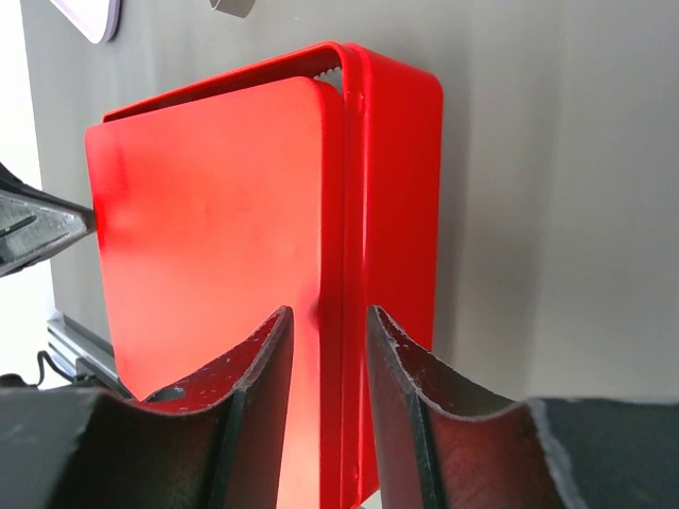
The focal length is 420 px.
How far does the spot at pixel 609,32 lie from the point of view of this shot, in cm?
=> approximately 14.4 centimeters
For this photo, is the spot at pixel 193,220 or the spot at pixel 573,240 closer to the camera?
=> the spot at pixel 573,240
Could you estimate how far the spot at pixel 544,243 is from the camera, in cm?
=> approximately 16.7 centimeters
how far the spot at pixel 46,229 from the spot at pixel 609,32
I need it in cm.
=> approximately 35.0 centimeters
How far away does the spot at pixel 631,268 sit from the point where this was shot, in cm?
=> approximately 14.8 centimeters
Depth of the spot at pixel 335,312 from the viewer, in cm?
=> approximately 15.8 centimeters
